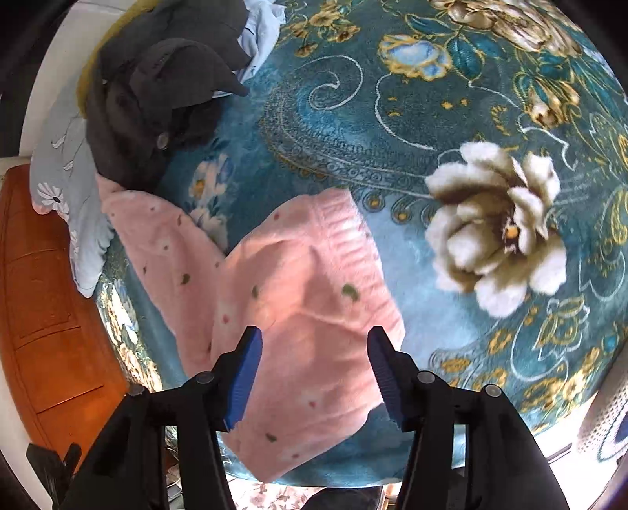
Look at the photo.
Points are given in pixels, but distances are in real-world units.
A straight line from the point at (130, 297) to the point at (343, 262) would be 0.60 m long.
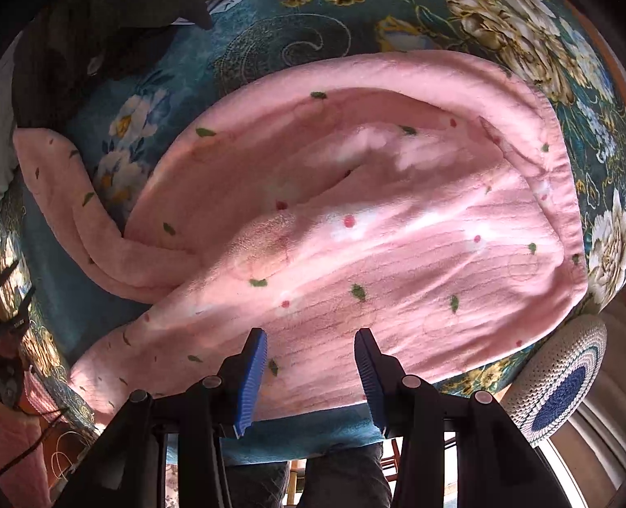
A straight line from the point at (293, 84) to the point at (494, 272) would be 0.26 m long.
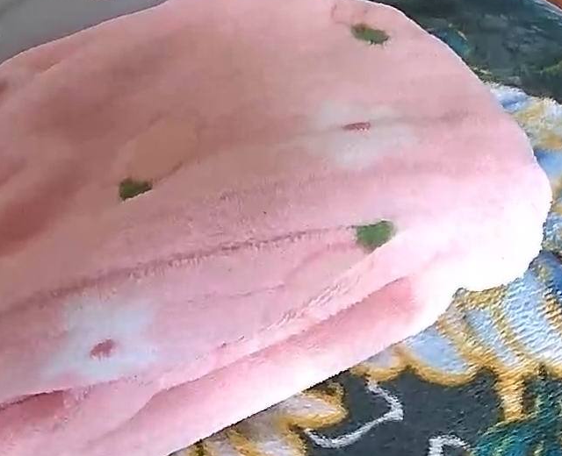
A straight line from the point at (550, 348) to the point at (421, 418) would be 0.06 m long.
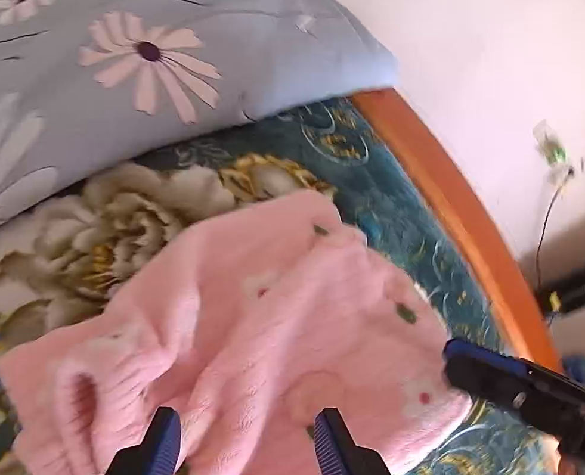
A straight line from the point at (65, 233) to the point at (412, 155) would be 0.37 m long.
